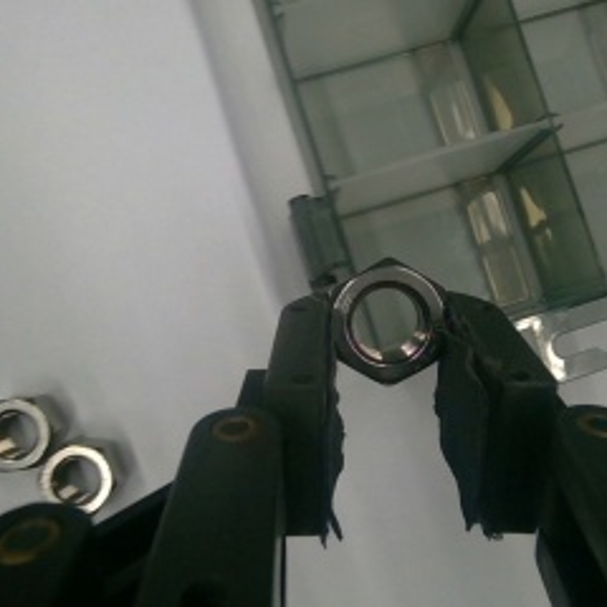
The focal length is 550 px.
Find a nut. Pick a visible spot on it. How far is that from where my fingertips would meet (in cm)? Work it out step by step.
Where the fingertips would meet: at (384, 335), depth ≈ 11.2 cm
Nut: at (388, 362), depth ≈ 9.6 cm
Forward = object depth - fingertip depth = 9.6 - 11.2 = -1.6 cm
Right of the fingertips ≈ 0.0 cm
Down from the fingertips ≈ 0.4 cm
Straight-line distance = √(forward² + right² + down²) = √((-1.6)² + 0.0² + 0.4²) = 1.6 cm
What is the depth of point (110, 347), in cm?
17.4
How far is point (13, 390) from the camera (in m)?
0.170
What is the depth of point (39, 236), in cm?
17.3
